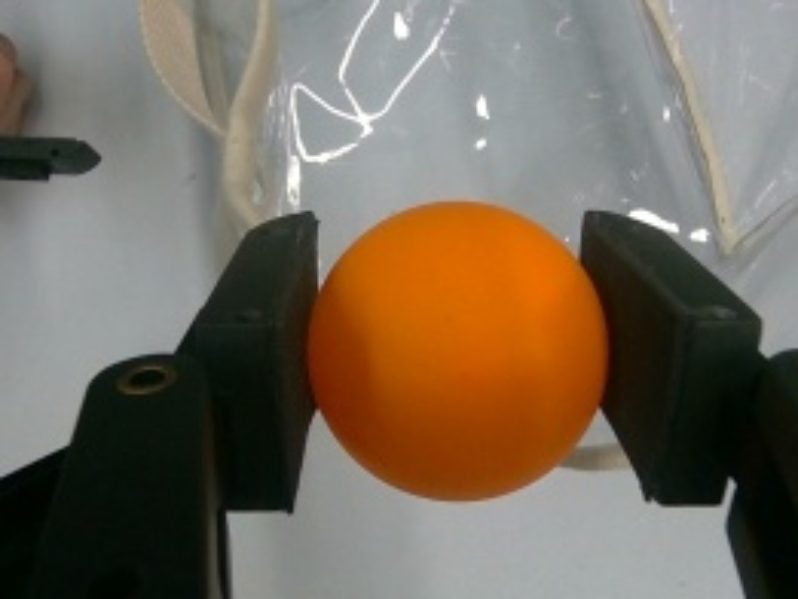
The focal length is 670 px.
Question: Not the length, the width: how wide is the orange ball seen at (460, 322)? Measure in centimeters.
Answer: 4.2 cm

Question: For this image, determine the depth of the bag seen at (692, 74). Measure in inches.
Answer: 13.4 in

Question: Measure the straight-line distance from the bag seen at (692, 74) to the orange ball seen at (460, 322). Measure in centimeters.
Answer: 31.0 cm

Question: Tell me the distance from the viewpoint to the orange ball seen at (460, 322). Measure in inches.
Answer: 3.5 in

